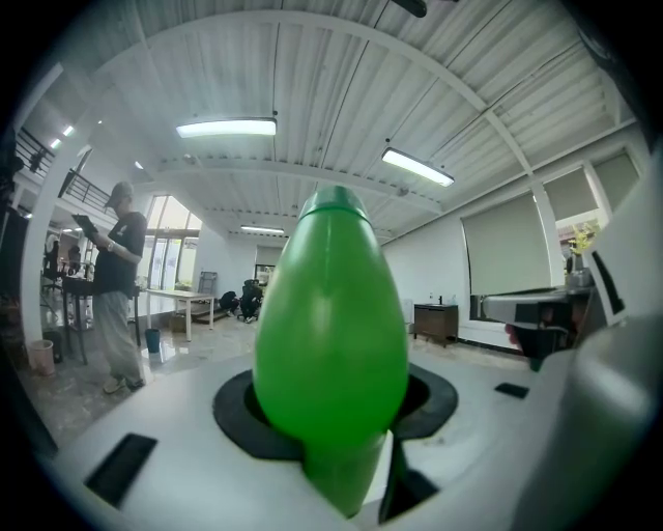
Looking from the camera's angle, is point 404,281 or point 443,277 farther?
point 404,281

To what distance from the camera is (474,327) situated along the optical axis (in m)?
2.383

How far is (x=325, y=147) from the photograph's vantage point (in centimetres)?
191.7

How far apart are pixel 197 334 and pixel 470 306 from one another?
551.2 centimetres

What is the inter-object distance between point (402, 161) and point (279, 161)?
1834 millimetres

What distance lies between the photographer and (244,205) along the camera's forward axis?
137.44 inches

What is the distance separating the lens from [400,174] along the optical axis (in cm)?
233.8

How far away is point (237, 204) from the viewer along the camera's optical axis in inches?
134.97

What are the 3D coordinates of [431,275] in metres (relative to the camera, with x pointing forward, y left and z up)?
(3.552, -2.429, -0.210)

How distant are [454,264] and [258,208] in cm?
488.2

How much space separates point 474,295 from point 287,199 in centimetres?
447.0

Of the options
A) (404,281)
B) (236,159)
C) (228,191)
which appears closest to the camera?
(236,159)

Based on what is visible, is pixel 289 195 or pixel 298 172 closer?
pixel 298 172

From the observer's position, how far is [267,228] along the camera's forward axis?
4.163 meters

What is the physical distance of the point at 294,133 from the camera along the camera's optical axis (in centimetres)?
165.5

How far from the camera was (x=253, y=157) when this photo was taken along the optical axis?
2.007 metres

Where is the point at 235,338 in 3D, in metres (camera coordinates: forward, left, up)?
(2.626, 1.927, -1.405)
